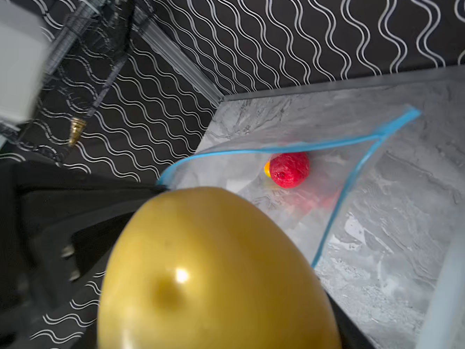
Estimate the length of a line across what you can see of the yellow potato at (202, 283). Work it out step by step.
Real size ≈ 7.0 cm
Endpoints: (103, 283), (320, 283)
Apparent size = 320 - 103 = 217 px
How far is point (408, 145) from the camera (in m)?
0.310
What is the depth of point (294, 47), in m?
0.464
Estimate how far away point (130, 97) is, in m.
0.637
